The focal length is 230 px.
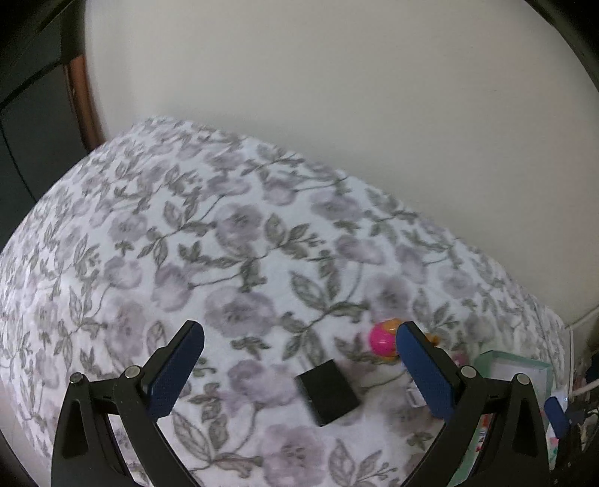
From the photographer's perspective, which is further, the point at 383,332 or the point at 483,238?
the point at 483,238

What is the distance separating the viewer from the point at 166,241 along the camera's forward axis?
25.8 cm

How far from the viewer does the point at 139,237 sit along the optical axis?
0.255 m

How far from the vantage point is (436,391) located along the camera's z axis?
0.064m

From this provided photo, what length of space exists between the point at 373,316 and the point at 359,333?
0.088ft

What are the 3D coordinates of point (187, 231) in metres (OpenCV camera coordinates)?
(-0.143, -0.034, 0.270)

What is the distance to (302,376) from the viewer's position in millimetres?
174

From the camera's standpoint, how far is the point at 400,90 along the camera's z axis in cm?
24.8

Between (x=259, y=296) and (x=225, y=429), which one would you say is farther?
(x=259, y=296)

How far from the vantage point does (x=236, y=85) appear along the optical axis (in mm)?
353

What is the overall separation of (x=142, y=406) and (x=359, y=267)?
0.247 metres

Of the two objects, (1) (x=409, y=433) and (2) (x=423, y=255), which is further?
(2) (x=423, y=255)

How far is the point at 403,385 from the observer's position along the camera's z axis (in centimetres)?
19.8

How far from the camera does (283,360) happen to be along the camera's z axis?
203 millimetres

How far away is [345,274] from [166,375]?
0.712 feet

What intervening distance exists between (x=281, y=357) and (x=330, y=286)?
0.309 feet

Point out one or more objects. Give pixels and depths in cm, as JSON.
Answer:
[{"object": "floral bedspread", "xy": [187, 232], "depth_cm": 26.9}, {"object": "small black box", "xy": [331, 393], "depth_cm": 16.6}]

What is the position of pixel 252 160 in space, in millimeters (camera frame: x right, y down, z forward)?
(-79, -166, 365)
